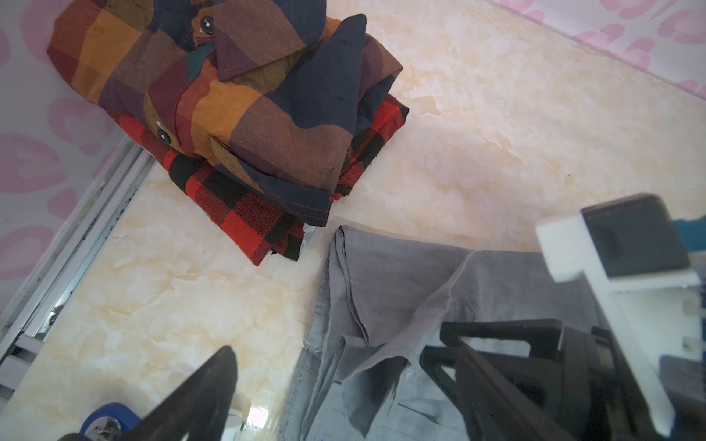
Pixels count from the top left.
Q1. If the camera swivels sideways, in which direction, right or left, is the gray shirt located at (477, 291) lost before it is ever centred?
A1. Left.

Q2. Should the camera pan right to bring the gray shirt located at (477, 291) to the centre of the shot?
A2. Yes.

